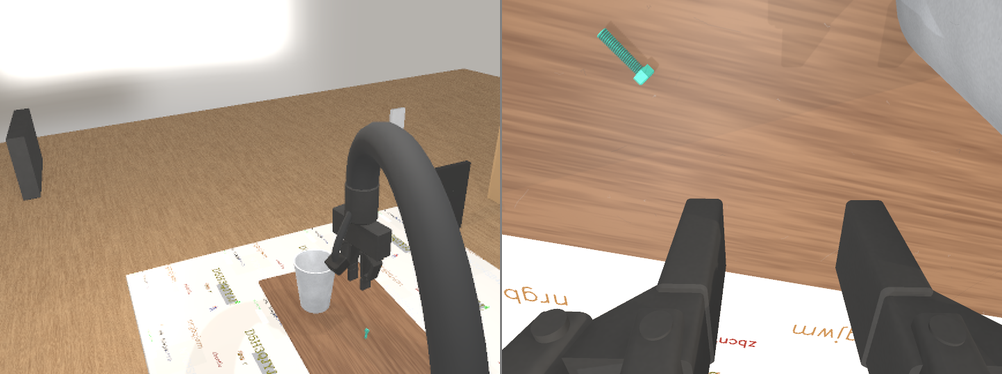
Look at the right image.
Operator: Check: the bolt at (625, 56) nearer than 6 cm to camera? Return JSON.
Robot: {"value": false}
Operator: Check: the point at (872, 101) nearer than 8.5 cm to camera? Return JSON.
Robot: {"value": false}
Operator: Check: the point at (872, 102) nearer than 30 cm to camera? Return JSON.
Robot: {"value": true}
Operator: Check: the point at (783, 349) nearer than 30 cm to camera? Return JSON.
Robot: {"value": true}
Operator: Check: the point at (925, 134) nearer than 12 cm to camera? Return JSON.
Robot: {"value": false}
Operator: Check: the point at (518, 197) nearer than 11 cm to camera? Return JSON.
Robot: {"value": false}
